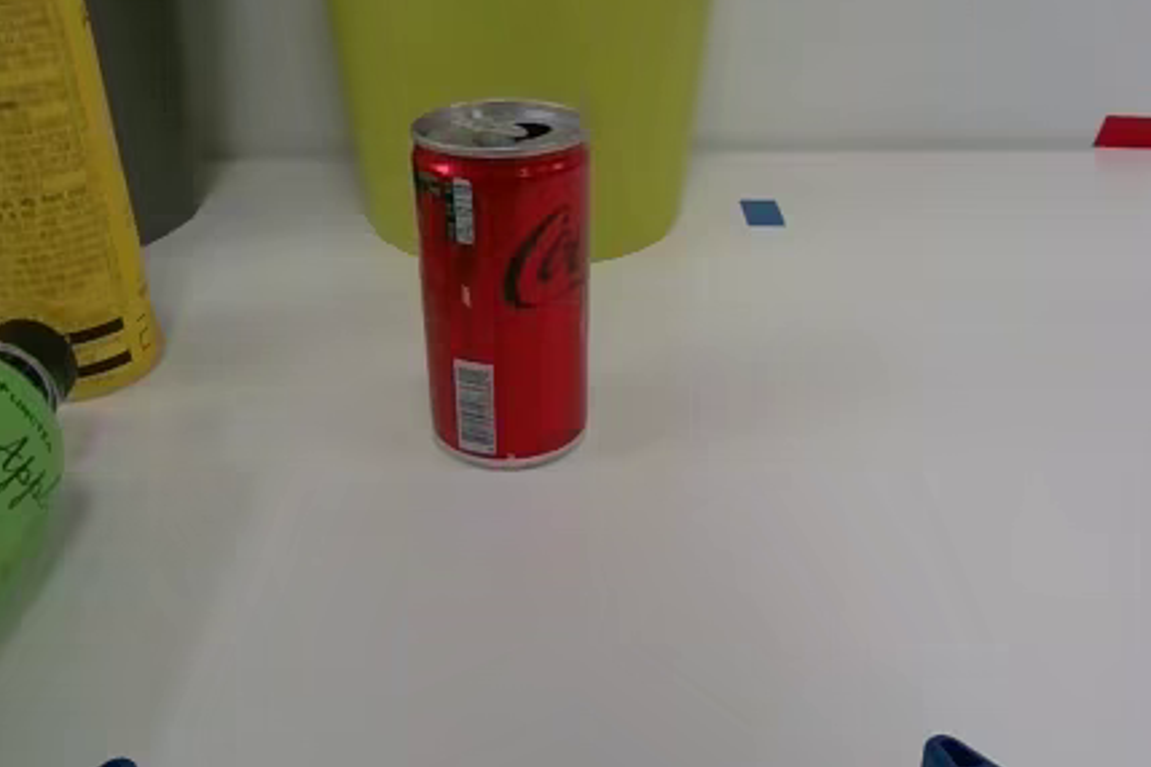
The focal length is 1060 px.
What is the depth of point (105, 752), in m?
0.247
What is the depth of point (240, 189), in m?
0.579
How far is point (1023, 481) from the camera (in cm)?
33.6
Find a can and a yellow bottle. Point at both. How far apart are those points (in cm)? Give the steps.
Can: pixel (505, 280), depth: about 30.1 cm
Yellow bottle: pixel (14, 97), depth: about 32.6 cm
Offset in the image plane: about 16.6 cm
Depth offset = 32.6 - 30.1 = 2.5 cm
Total distance = sqrt(offset in the image plane^2 + depth offset^2) = sqrt(16.6^2 + 2.5^2) = 16.8 cm
